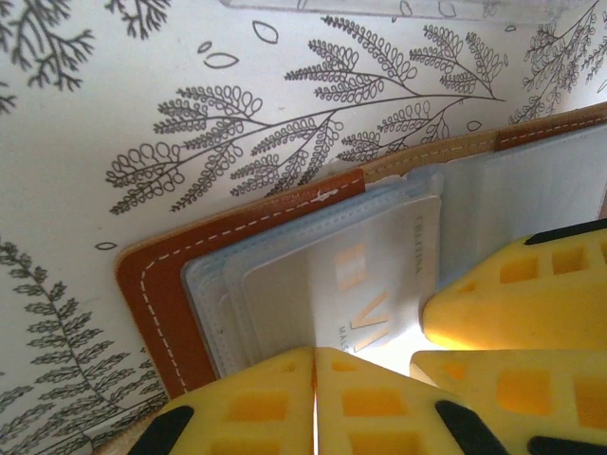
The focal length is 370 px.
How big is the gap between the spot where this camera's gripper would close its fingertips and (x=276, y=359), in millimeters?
16

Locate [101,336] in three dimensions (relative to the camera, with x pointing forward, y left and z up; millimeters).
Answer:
(73, 41, -21)

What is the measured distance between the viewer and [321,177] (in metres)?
0.087

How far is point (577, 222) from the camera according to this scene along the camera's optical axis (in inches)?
5.22

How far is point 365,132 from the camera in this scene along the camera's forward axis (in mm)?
89

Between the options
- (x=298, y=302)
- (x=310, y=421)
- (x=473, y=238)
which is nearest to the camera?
(x=310, y=421)

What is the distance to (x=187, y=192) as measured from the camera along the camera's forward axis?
0.071 metres

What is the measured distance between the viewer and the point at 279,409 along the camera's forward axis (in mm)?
70

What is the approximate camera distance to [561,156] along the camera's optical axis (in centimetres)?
11.4

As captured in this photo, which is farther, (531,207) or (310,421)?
(531,207)

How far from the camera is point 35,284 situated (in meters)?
0.063

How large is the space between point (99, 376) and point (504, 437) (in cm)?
7.9

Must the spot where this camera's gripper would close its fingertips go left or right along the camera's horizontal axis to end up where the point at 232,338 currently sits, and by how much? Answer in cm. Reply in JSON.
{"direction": "left", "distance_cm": 1.8}

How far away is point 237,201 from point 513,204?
0.276 ft

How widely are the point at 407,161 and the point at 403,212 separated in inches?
0.58

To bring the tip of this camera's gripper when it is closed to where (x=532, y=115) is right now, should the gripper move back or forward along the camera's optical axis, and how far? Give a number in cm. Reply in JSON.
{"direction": "forward", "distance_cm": 3.0}

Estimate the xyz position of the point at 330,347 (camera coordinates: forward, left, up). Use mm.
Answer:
(87, -6, -28)

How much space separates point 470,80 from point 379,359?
8.3cm

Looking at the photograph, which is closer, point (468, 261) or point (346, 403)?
point (346, 403)

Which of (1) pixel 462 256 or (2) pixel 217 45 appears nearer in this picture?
(2) pixel 217 45

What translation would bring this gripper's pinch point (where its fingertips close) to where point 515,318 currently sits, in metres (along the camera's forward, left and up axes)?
(0.003, -0.053, 0.011)

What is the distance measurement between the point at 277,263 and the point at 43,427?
0.186ft

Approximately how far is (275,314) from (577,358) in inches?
2.41

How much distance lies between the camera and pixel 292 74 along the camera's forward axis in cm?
7.4

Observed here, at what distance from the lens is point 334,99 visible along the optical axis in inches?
3.20

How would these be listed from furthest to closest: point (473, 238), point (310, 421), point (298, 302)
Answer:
point (473, 238) → point (298, 302) → point (310, 421)

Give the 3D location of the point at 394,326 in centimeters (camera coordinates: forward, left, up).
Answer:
(10.5, -2.5, -2.8)
